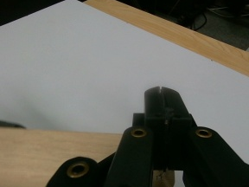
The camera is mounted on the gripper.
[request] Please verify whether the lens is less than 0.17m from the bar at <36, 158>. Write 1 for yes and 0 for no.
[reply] 1
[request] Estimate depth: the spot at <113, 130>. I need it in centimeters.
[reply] approximately 24.1cm
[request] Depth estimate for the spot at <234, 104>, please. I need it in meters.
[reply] approximately 0.252m
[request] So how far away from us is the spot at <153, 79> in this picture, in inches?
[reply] approximately 11.6in
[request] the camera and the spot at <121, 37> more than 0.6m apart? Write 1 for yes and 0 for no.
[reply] 0
